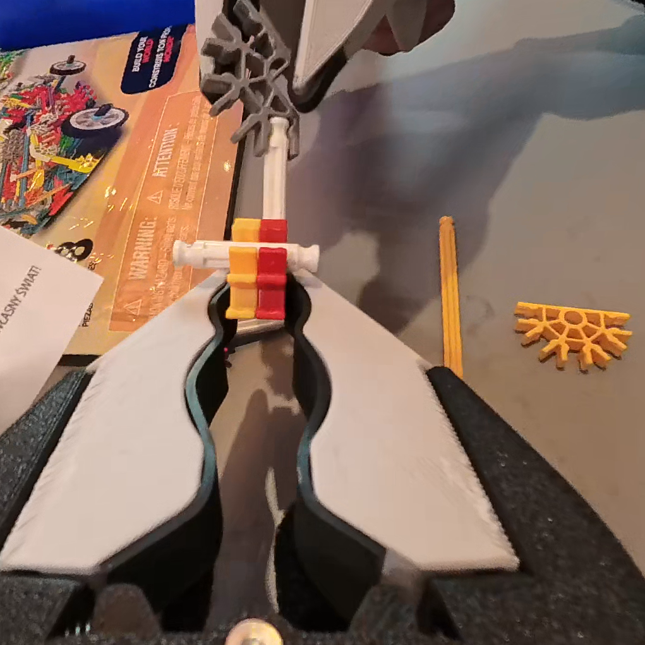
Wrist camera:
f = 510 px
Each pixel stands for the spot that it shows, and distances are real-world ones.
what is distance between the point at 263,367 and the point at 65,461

0.127 metres.

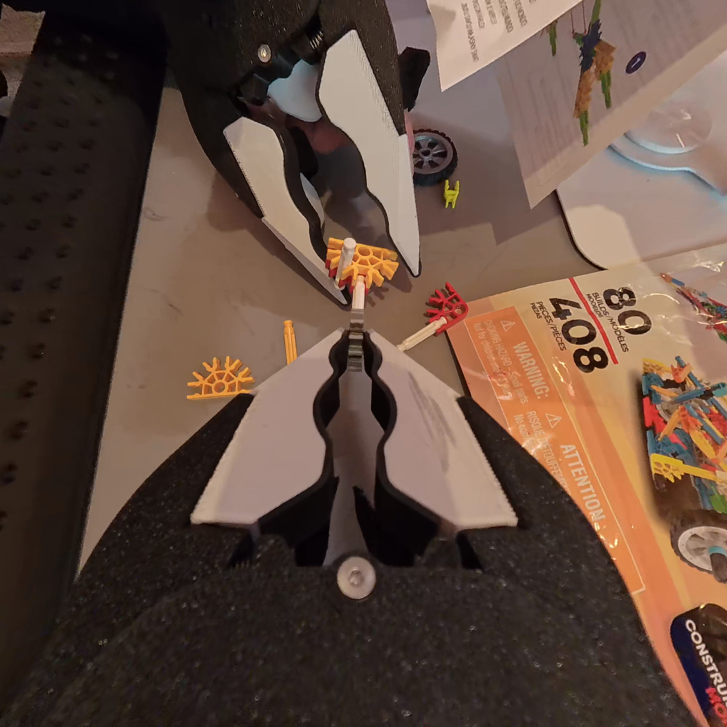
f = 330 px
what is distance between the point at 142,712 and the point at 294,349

0.167 metres.

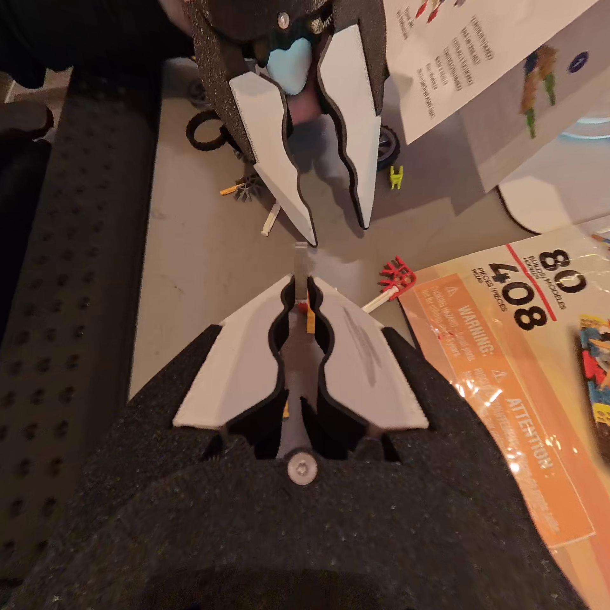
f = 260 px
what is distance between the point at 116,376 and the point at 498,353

0.257 metres.

